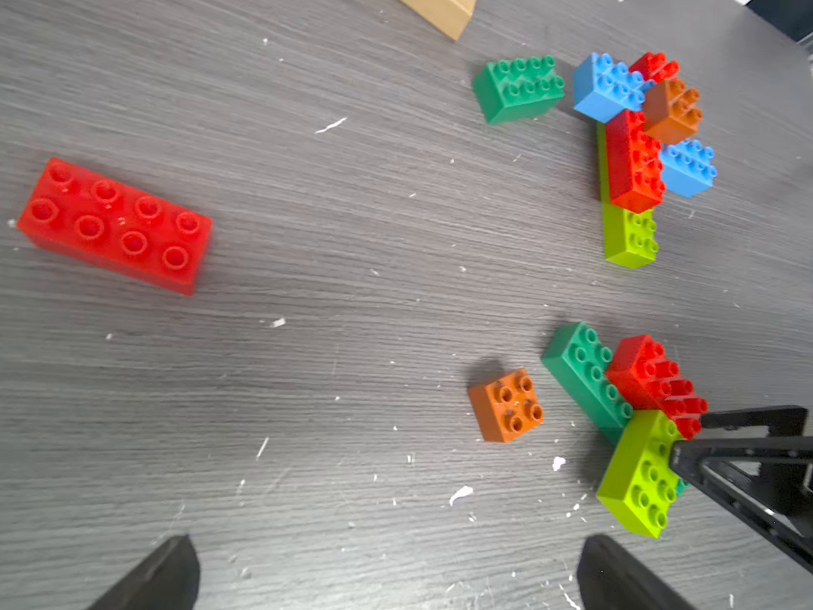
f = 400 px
Q: Which direction, left or right as seen in the image, should the orange square brick at [507, 409] be nudged to get it farther from the lime green brick at [638, 486]?
(A) left
(B) right
A: (A)
Q: On a mirror-reversed display of this view, which side of the orange square brick at [507, 409] would the lime green brick at [638, 486] show up on, right or left?
(A) left
(B) right
A: (A)
